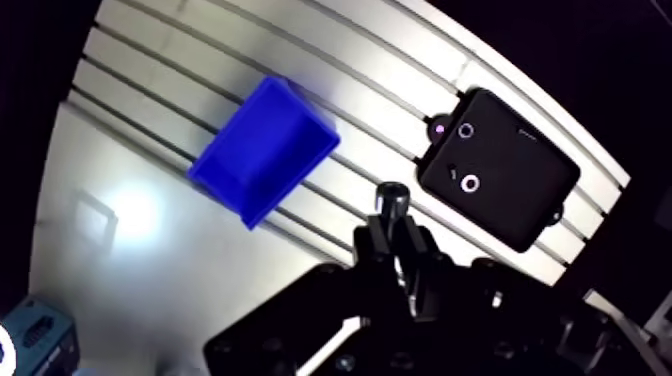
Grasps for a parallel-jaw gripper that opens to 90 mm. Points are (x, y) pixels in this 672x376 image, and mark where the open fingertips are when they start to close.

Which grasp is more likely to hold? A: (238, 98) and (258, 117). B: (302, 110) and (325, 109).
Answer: A

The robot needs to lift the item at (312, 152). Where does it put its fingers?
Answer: [[274, 160], [319, 187]]

